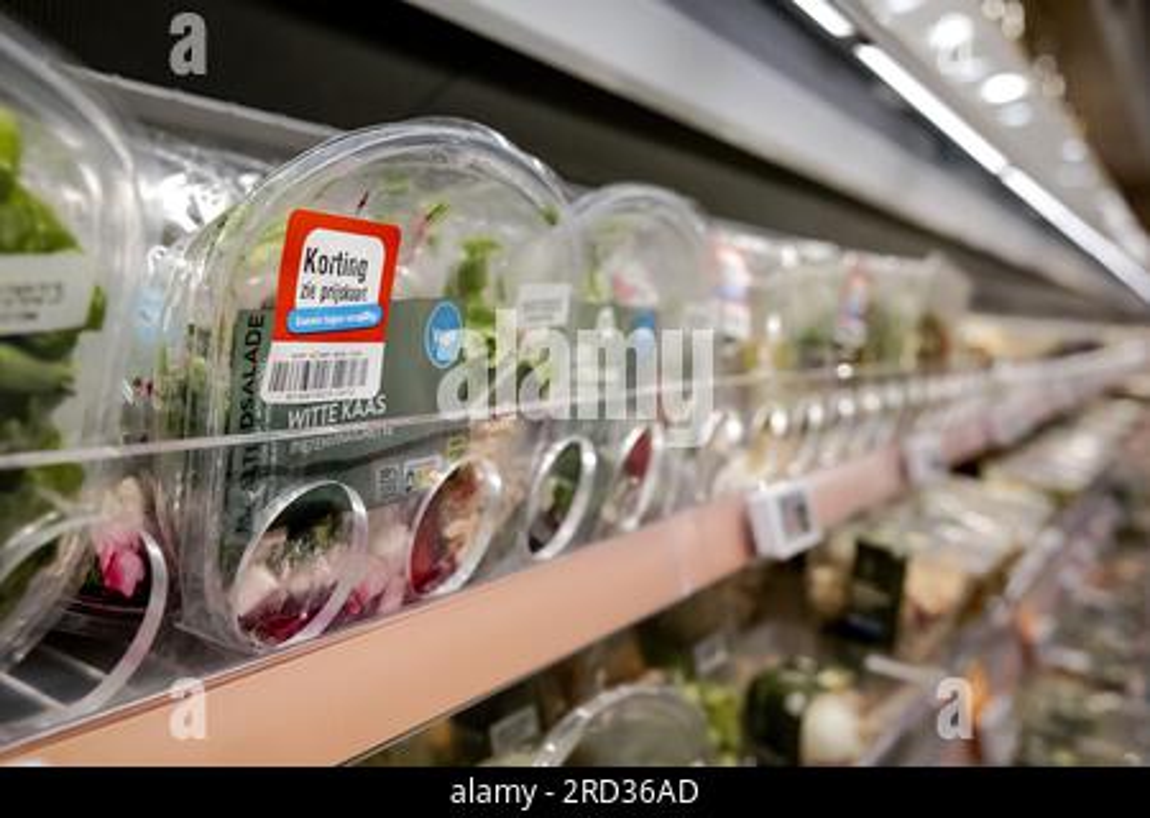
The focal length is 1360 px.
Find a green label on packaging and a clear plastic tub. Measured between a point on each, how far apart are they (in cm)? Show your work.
Green label on packaging: pixel (875, 594), depth ~ 92.8 cm
Clear plastic tub: pixel (387, 402), depth ~ 50.4 cm
Offset in the image plane ~ 30.4 cm
Depth offset = 92.8 - 50.4 = 42.4 cm
Distance = sqrt(offset in the image plane**2 + depth offset**2) = sqrt(30.4**2 + 42.4**2) = 52.2 cm
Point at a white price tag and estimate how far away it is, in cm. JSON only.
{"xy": [783, 520], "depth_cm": 68.5}
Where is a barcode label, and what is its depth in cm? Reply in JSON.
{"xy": [320, 374], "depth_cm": 47.9}
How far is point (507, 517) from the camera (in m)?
0.559
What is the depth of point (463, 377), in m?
0.534
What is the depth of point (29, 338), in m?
0.416
